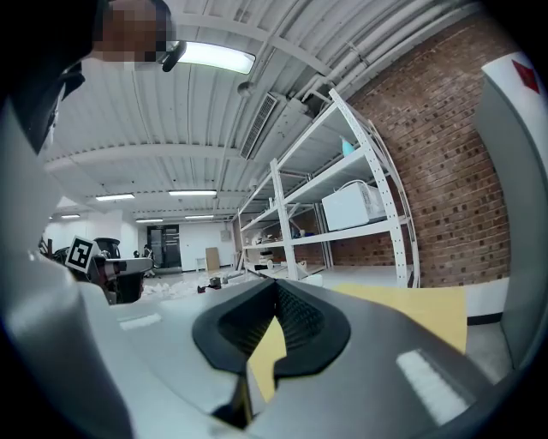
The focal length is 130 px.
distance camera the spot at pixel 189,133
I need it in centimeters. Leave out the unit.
161

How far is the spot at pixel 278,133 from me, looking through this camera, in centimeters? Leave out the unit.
170

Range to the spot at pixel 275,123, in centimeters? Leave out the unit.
153

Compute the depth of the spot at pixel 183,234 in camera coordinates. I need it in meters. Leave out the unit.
5.40

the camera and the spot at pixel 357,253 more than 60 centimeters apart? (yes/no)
Yes.

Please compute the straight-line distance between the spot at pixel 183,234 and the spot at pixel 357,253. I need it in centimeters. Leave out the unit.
687

